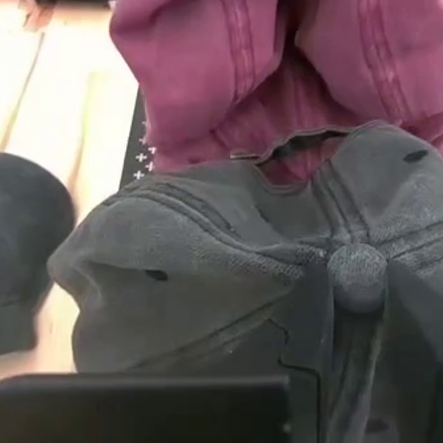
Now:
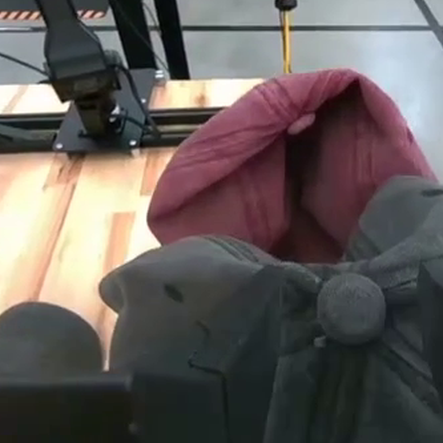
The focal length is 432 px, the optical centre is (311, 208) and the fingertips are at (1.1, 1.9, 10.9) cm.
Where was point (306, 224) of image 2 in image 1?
[299, 62]
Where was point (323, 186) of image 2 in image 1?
[326, 31]
